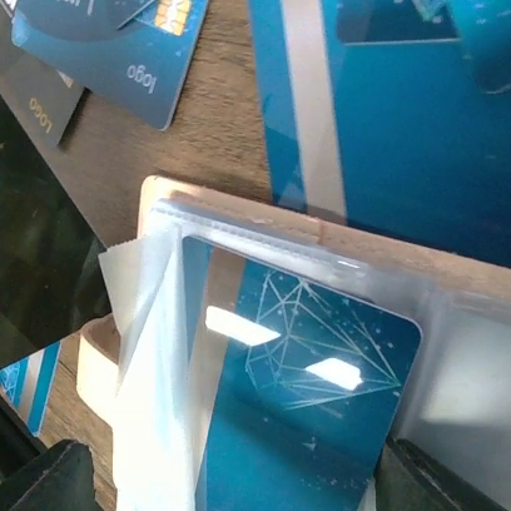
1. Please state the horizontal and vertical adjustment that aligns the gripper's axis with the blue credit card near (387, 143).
right 1.1 in / up 2.3 in
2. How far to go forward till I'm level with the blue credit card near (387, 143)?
approx. 0.9 in
